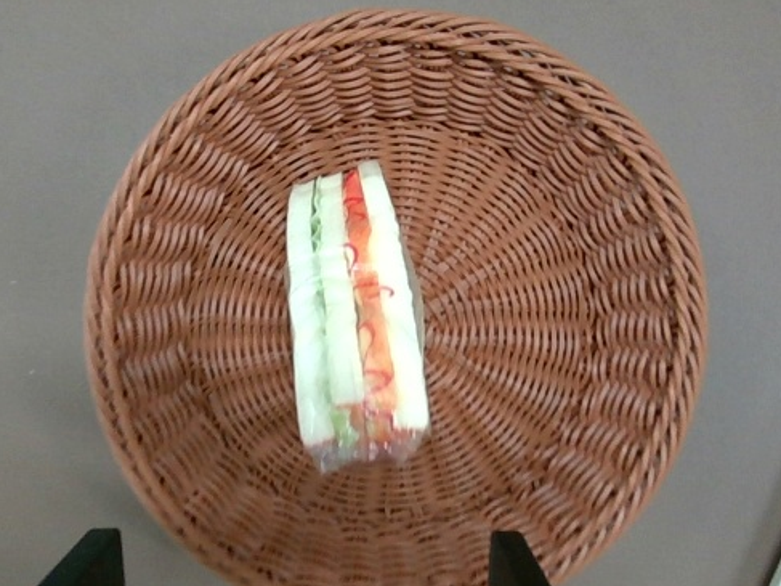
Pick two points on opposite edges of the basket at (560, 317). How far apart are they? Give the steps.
Actual span ≈ 29.1 cm
Opposite edges: (113, 446), (678, 190)
Apparent span = √((678 − 113)² + (446 − 190)²) = 620 px
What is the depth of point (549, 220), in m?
0.33
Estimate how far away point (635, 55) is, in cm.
33.9
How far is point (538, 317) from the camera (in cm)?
33.1
